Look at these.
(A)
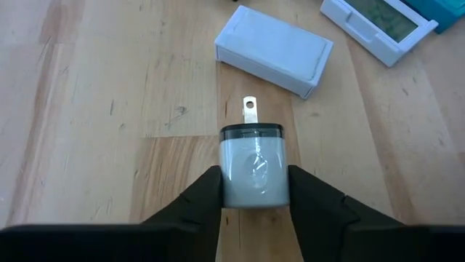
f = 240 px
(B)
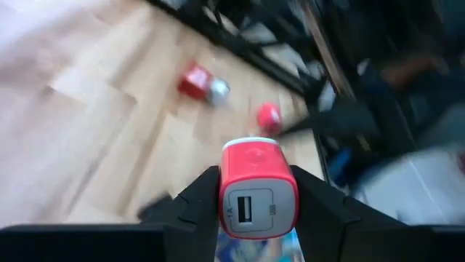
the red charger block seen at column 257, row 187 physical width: 2.7 centimeters
